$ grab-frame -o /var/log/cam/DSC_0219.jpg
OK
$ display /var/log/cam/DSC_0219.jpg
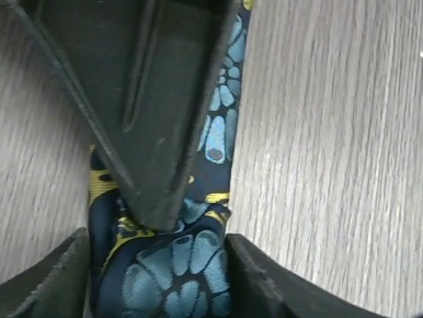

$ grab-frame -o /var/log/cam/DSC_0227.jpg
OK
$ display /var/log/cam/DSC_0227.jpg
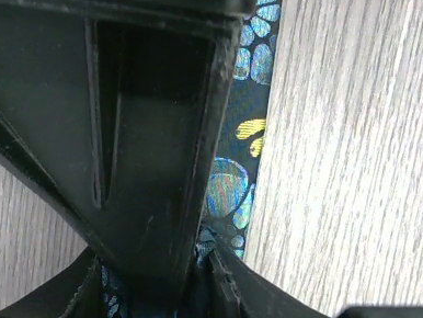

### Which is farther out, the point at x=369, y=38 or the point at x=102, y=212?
The point at x=369, y=38

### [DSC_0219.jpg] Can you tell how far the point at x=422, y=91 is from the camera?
7.9 inches

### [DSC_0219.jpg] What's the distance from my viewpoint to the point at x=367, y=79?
7.7 inches

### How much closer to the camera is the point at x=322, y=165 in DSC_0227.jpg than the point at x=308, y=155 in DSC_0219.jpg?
1.0 inches

